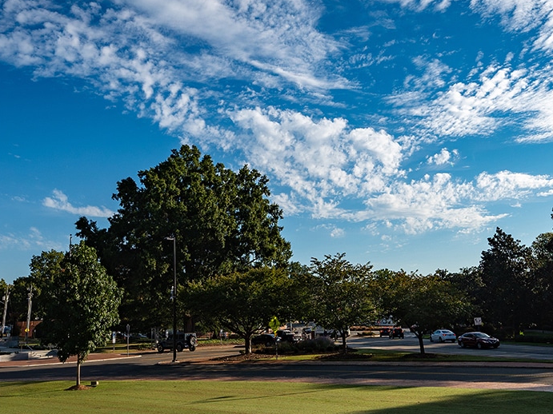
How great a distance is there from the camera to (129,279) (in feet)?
173

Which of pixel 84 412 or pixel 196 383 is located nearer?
pixel 84 412

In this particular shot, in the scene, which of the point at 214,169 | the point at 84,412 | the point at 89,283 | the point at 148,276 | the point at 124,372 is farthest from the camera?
the point at 214,169

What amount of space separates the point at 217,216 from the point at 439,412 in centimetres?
4183

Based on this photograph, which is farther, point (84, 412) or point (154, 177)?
point (154, 177)

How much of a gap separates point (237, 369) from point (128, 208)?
3220cm

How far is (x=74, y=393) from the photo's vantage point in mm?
20995

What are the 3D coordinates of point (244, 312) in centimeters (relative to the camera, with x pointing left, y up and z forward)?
(215, -742, 3723)

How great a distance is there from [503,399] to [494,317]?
174 ft

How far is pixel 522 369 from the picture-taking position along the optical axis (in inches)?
946

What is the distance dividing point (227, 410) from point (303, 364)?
16141 millimetres

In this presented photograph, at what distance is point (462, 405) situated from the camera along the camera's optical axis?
1457 centimetres

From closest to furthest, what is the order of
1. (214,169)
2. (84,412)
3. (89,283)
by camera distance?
(84,412)
(89,283)
(214,169)

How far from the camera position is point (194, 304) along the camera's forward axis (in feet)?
129

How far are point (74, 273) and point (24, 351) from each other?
31.0m

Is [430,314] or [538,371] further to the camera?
[430,314]

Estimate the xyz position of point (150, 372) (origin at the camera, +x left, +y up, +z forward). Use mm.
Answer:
(6841, -9187, 29638)

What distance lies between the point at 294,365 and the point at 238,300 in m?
7.73

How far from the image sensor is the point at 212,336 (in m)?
70.4

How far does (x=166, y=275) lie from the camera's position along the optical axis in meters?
52.1

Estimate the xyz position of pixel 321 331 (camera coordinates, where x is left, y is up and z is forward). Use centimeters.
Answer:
(-650, -1771, 7432)

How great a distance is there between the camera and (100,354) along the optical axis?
157ft

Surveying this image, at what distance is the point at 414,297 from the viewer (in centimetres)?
3264
